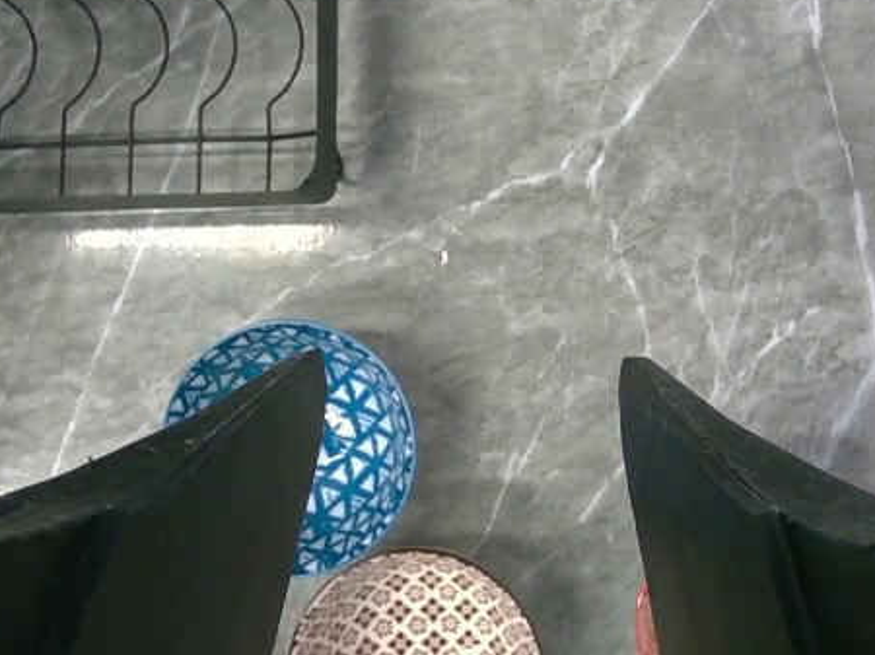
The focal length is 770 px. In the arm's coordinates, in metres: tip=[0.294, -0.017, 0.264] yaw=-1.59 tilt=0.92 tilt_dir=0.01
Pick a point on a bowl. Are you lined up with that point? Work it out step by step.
Bowl: at (413, 650)
Spot straight below the gripper: (505, 333)
Offset right in the picture ≈ -0.042 m
Offset up in the picture ≈ -0.150 m
Picture right, in the arm's axes = (cos(yaw), sin(yaw)) = (cos(-1.59), sin(-1.59)) = (-0.019, -1.000)
Picture up, in the arm's axes = (-sin(yaw), cos(yaw)) = (1.000, -0.019)
Move = offset right × picture right + offset up × picture up = -0.042 × (-0.019, -1.000) + (-0.150) × (1.000, -0.019) = (-0.149, 0.045) m
Goal = tip + move = (0.294, -0.017) + (-0.149, 0.045) = (0.145, 0.028) m
Length of the move = √((-0.149)² + 0.045²) = 0.156 m
Lined up (within 0.02 m)? 0.156 ≥ 0.02, so no
